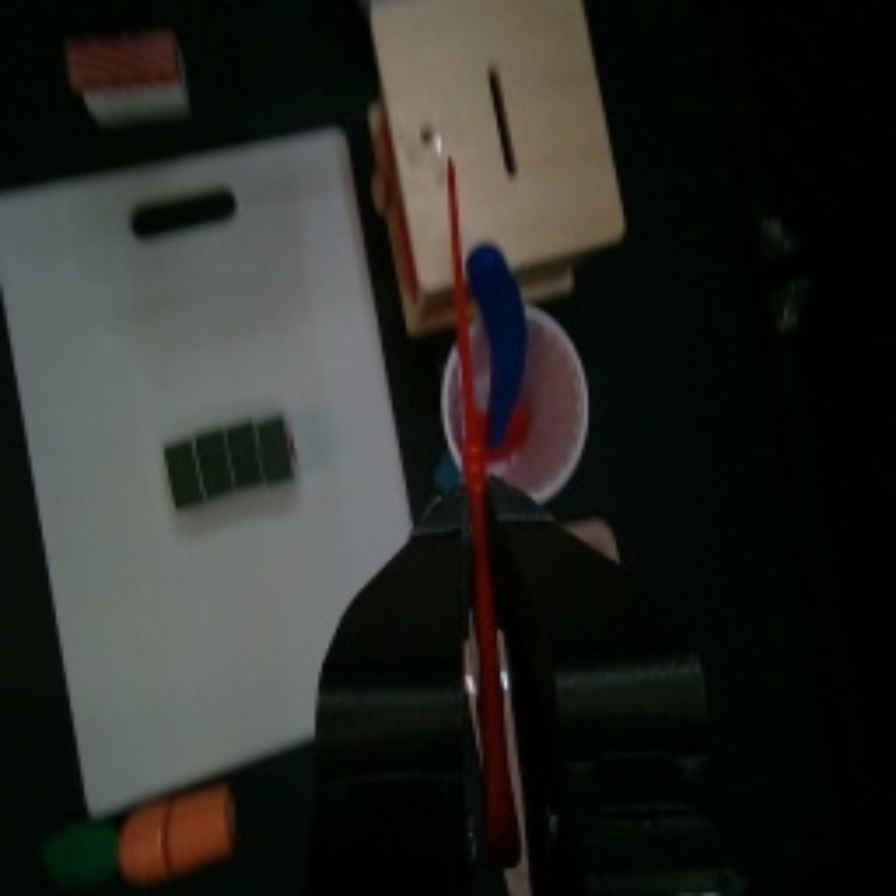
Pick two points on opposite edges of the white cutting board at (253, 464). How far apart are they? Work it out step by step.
Actual size ≈ 27.1 cm
Opposite edges: (40, 500), (393, 442)
Apparent size = √((393 − 40)² + (500 − 442)²) = 358 px
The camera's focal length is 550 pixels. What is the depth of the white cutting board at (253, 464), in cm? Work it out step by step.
Distance = focal length × actual size ÷ apparent size = 550 × 27.1 ÷ 358 = 41.6 cm
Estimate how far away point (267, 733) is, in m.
0.436
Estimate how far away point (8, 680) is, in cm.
40.7
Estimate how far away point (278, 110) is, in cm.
45.1
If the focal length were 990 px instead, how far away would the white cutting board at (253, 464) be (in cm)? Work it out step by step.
Distance = focal length × actual size ÷ apparent size = 990 × 27.1 ÷ 358 = 74.9 cm
